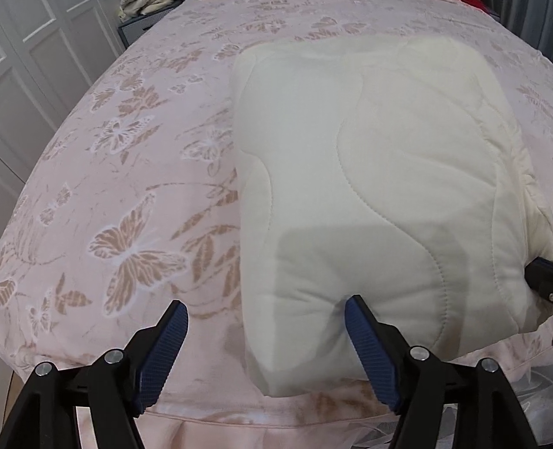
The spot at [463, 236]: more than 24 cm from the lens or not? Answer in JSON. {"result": false}
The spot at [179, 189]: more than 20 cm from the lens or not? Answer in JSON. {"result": true}
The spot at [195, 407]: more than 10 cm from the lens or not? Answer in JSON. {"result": true}
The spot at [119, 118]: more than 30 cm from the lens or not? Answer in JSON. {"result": true}
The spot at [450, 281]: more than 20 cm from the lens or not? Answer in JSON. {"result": false}
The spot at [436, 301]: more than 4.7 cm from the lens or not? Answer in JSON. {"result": true}
